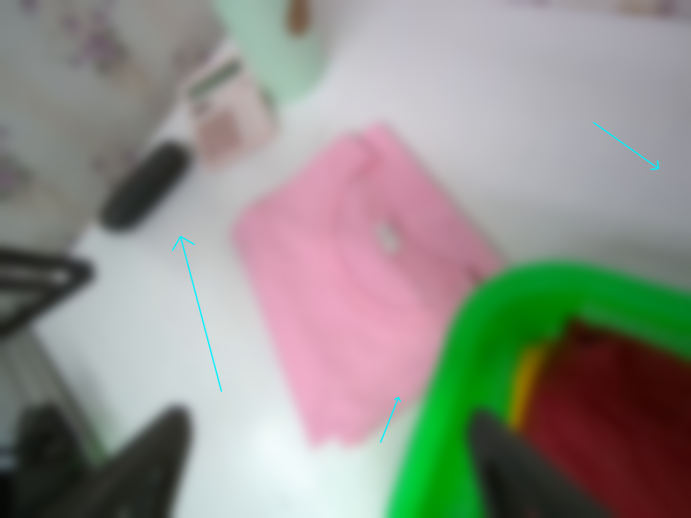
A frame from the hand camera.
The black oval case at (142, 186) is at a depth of 15.3 inches.
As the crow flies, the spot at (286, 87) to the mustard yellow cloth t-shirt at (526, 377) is 15.7 inches.
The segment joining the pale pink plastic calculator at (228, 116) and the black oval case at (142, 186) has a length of 6.0 inches.
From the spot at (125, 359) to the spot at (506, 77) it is 21.5 inches.
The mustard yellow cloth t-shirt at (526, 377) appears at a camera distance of 9.0 inches.
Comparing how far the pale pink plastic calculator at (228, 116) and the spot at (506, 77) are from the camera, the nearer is the spot at (506, 77).
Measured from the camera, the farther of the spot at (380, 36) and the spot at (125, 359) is the spot at (380, 36).
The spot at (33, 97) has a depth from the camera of 14.5 inches.
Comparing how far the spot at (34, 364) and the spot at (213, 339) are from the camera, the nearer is the spot at (213, 339).
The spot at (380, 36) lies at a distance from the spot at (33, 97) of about 19.4 inches.
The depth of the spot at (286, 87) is 15.2 inches.
